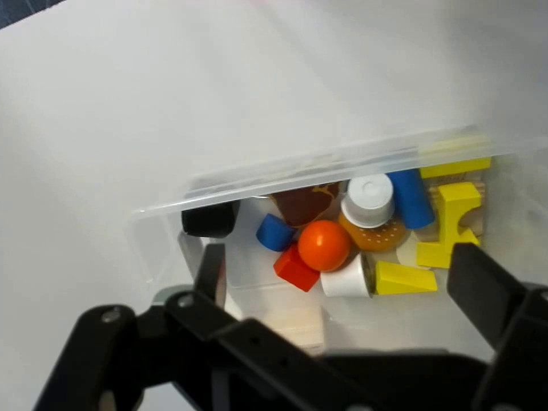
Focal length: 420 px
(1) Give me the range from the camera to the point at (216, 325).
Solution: The point at (216, 325) sits 4.0 in from the camera.
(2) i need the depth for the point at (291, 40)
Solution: The camera sees the point at (291, 40) at a depth of 14.4 in.
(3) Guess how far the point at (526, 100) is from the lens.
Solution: The distance between the lens and the point at (526, 100) is 14.9 in.
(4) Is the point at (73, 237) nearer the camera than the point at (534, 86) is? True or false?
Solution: False
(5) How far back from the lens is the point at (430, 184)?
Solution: The point at (430, 184) lies at roughly 15.9 in from the camera.
